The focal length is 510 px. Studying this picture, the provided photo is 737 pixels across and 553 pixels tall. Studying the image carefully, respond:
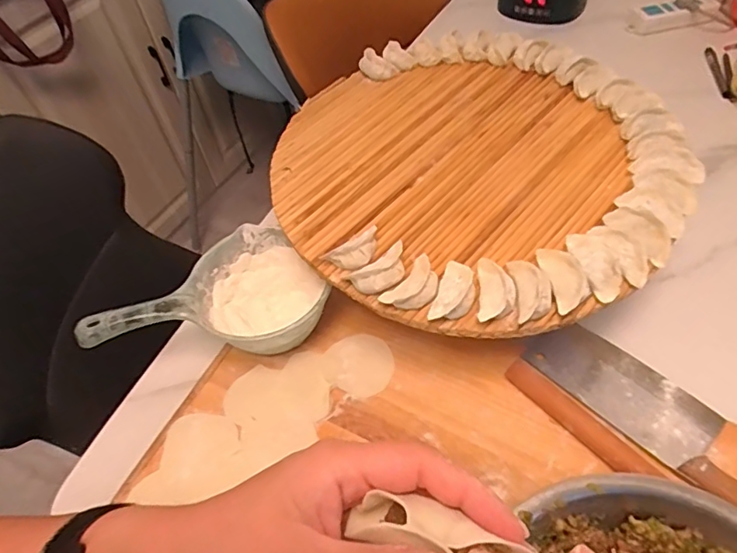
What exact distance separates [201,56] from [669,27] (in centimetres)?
96.9

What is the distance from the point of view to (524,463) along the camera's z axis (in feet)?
1.66

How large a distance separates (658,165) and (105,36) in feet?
4.21

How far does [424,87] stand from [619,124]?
0.806 feet

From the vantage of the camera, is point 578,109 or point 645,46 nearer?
point 578,109

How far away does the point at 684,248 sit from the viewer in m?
0.66

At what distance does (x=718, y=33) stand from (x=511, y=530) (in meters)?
1.09

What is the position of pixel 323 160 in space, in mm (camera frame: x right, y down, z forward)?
(-55, -141, 616)

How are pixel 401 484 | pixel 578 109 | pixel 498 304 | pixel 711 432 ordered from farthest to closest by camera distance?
1. pixel 578 109
2. pixel 711 432
3. pixel 498 304
4. pixel 401 484

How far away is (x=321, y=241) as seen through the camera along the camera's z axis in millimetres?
539

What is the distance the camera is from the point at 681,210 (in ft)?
1.65

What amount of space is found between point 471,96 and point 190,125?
0.95 meters

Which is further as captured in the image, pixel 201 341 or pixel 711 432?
pixel 201 341

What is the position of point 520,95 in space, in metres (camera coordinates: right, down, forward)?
(0.196, -0.233, 0.655)

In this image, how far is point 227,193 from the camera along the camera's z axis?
1.76 metres

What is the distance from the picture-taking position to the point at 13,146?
682 millimetres

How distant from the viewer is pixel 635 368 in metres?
0.55

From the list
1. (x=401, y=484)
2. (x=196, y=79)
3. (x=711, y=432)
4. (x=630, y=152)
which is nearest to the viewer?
(x=401, y=484)

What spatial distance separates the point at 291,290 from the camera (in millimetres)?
612

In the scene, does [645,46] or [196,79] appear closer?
[645,46]

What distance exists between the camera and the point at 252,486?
21.2 centimetres

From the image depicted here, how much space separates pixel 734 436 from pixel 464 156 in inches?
15.78

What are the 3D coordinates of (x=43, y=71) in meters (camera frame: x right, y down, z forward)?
(-0.669, -0.422, 1.045)
